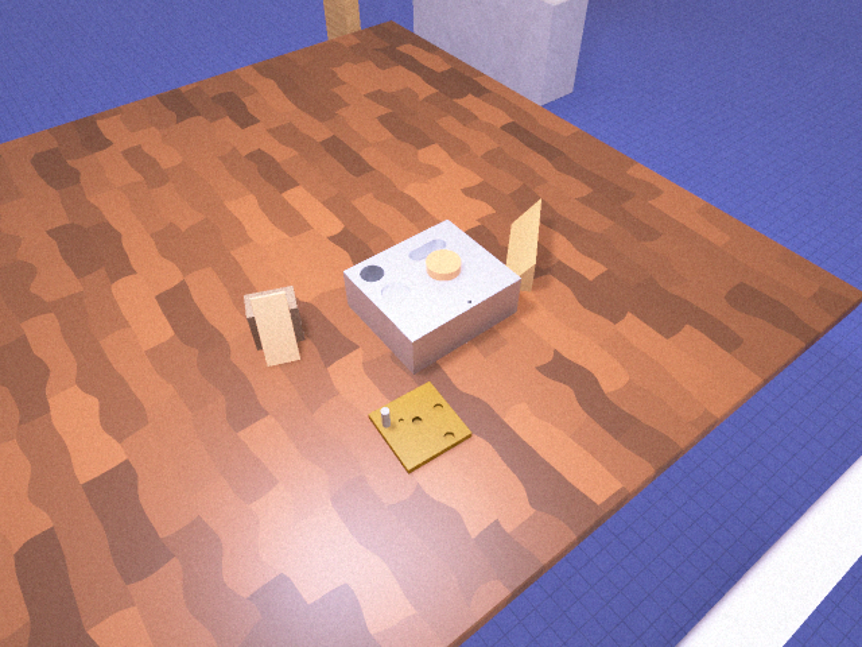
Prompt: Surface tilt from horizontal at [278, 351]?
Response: 66°

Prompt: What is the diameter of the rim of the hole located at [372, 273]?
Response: 1.4 in

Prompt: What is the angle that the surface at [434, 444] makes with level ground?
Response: 1°

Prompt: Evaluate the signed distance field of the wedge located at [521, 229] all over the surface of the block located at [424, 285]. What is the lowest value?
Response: 0.6 in

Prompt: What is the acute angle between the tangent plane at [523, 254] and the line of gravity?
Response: 36°

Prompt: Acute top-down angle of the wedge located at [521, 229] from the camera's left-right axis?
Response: 80°

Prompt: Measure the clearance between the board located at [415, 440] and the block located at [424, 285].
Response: 1.0 in

